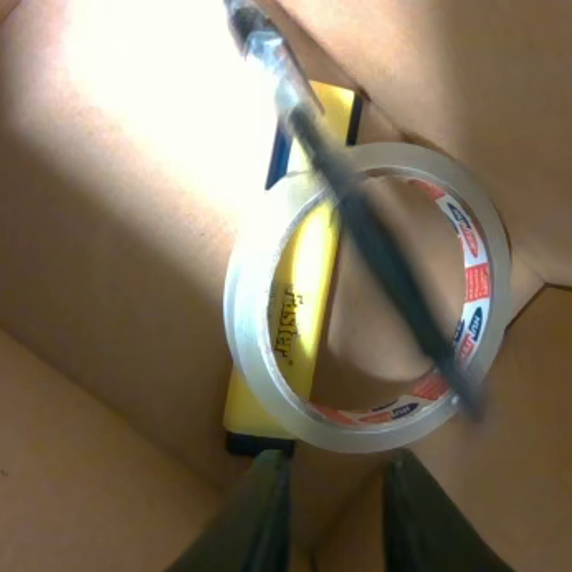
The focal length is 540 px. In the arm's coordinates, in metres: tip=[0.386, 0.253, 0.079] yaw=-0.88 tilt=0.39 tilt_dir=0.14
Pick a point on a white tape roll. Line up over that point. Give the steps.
White tape roll: pixel (381, 429)
Going straight down, the gripper lands at: (290, 396)
Gap right in the image: about 0.029 m
Gap up in the image: about -0.015 m
Image right, in the arm's axes = (cos(yaw), sin(yaw)) = (cos(-0.88), sin(-0.88)) = (0.637, -0.771)
Image up, in the arm's axes = (-sin(yaw), cos(yaw)) = (0.771, 0.637)
Move = gap right * image right + gap up * image up = 0.029 * (0.637, -0.771) + (-0.015) * (0.771, 0.637) = (0.007, -0.032) m
Goal = tip + move = (0.386, 0.253) + (0.007, -0.032) = (0.393, 0.221) m
Length of the move = sqrt(0.007^2 + (-0.032)^2) = 0.033 m
Already lined up (within 0.02 m)? 0.033 >= 0.02, so no
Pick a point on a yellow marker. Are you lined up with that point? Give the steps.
Yellow marker: pixel (300, 283)
Going straight down, the gripper lands at: (290, 396)
Gap right in the image: about 0.004 m
Gap up in the image: about 0.032 m
Image right, in the arm's axes = (cos(yaw), sin(yaw)) = (cos(-0.88), sin(-0.88)) = (0.637, -0.771)
Image up, in the arm's axes = (-sin(yaw), cos(yaw)) = (0.771, 0.637)
Move = gap right * image right + gap up * image up = 0.004 * (0.637, -0.771) + 0.032 * (0.771, 0.637) = (0.027, 0.017) m
Goal = tip + move = (0.386, 0.253) + (0.027, 0.017) = (0.413, 0.270) m
Length of the move = sqrt(0.027^2 + 0.017^2) = 0.032 m
Lined up (within 0.02 m)? 0.032 >= 0.02, so no
